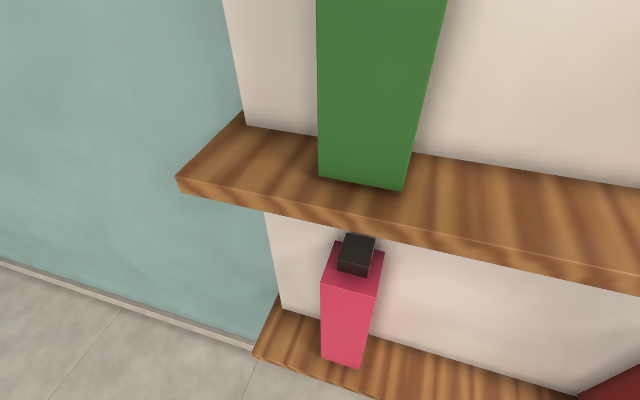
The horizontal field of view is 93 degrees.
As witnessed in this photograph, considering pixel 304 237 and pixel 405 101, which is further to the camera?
pixel 304 237

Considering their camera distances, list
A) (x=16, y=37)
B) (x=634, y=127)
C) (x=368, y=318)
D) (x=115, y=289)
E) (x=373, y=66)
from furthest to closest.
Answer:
(x=115, y=289), (x=16, y=37), (x=368, y=318), (x=634, y=127), (x=373, y=66)

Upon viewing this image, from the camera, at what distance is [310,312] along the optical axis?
0.853 metres

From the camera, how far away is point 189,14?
0.468 metres

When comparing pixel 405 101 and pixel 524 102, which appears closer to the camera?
pixel 405 101

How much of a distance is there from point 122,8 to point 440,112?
1.722 feet

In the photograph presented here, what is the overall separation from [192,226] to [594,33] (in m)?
0.904

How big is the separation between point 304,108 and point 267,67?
2.79 inches

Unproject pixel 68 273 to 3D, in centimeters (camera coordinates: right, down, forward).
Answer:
(-131.3, 38.4, 159.2)

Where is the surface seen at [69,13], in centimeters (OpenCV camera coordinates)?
(-43.7, -32.5, 53.2)

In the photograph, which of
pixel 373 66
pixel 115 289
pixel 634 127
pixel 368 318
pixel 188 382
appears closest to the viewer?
pixel 373 66

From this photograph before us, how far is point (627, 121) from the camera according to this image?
0.320 metres

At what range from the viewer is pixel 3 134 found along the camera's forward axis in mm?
865

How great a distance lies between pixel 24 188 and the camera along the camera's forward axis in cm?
106.2

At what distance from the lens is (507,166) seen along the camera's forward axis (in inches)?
15.48

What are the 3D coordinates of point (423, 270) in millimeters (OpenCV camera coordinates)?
(198, 135, 583)

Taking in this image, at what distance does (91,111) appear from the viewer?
68.6 centimetres

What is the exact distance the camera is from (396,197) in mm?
355

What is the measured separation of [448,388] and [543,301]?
13.82 inches

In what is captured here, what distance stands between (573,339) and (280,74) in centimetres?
71.6

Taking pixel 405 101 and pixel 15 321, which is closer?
pixel 405 101

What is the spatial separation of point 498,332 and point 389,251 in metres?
0.315

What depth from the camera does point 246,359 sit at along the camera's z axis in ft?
4.684
